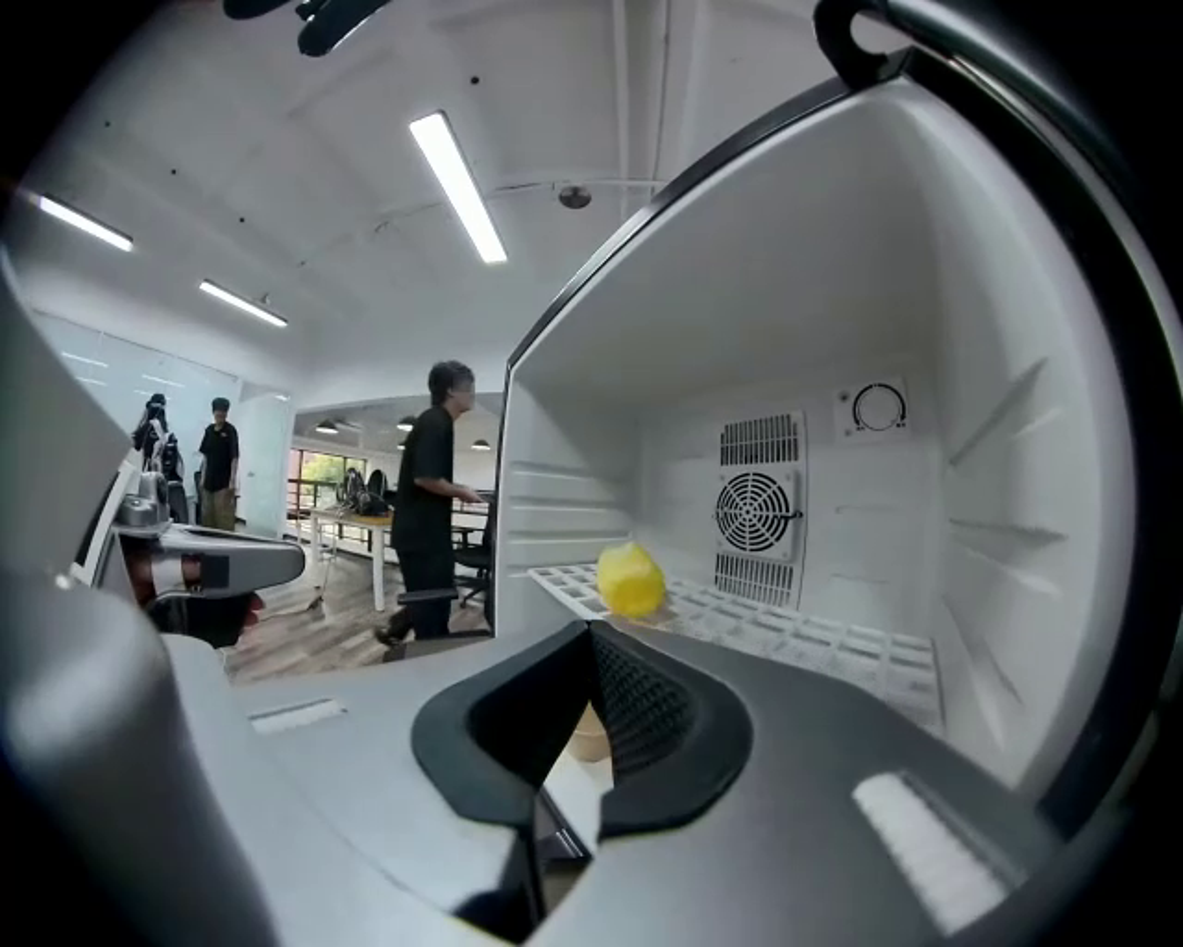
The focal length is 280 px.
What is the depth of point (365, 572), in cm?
260.7
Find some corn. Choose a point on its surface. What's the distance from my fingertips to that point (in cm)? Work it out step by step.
Where the fingertips would meet: pixel (574, 613), depth ≈ 10.7 cm
Corn: pixel (631, 578), depth ≈ 18.7 cm
Ahead = object depth - fingertip depth = 18.7 - 10.7 = 8.0 cm
Right of the fingertips ≈ 3.4 cm
Down from the fingertips ≈ 1.4 cm
Straight-line distance = √(ahead² + right² + down²) = √(8.0² + 3.4² + 1.4²) = 8.8 cm
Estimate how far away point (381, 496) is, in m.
2.178
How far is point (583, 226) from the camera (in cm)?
206.6
